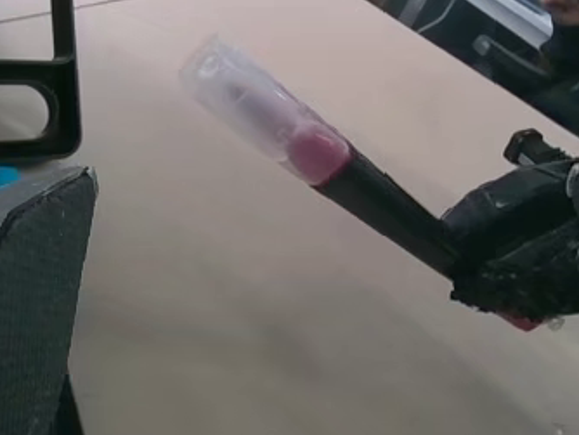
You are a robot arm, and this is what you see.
Prompt: Which has more distance from the camera: point (475,371) or point (243,324)?
Response: point (475,371)

Prompt: Which has more distance from the camera: point (6,276) or point (7,26)?
Response: point (7,26)

Prompt: Which has more distance from the camera: point (333,390) or point (508,262)?
Response: point (333,390)

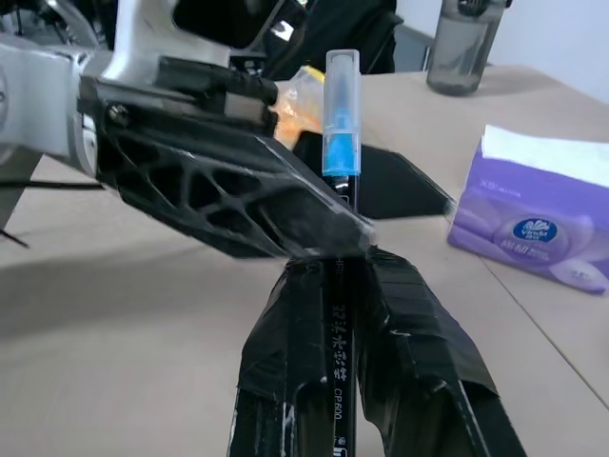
Prompt: Which has more distance from the camera: point (256,119) or point (341,170)?
Response: point (256,119)

Prompt: Which has more distance from the camera: point (300,254) or point (16,43)?
Response: point (16,43)

Prompt: Which has more distance from the camera: point (274,163) or point (141,349)?
Response: point (141,349)

